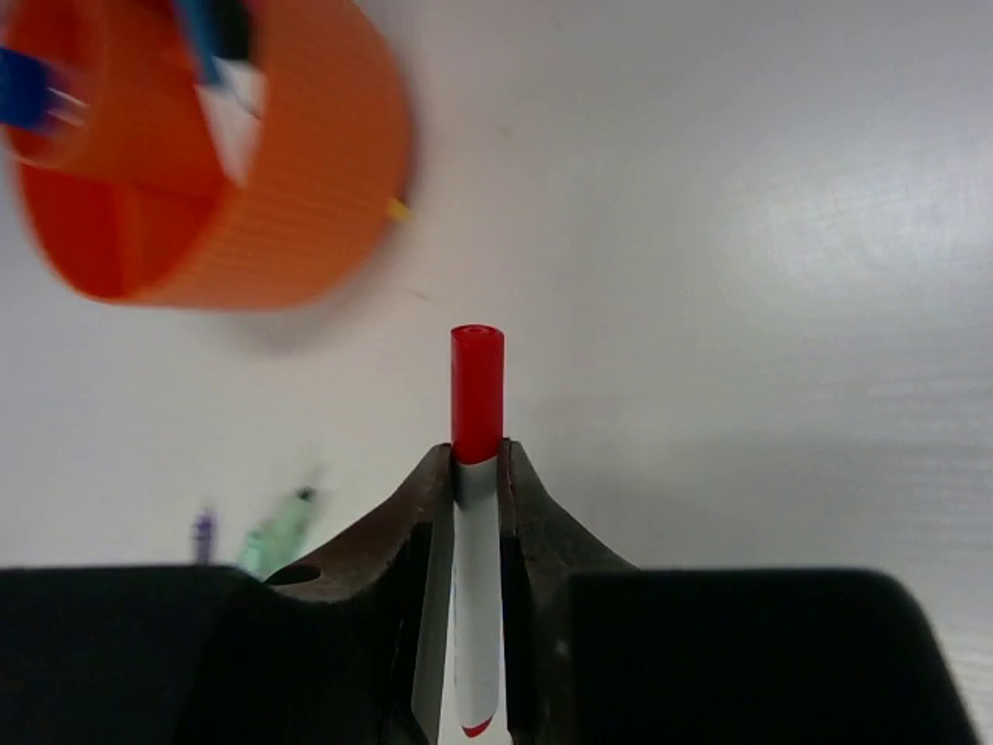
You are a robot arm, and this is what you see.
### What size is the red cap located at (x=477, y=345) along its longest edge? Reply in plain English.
Probably 3.1 centimeters.

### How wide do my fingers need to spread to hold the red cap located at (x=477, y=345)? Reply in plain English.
About 1.1 centimeters, judging by the image.

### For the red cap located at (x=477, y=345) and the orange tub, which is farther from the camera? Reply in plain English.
I think the orange tub.

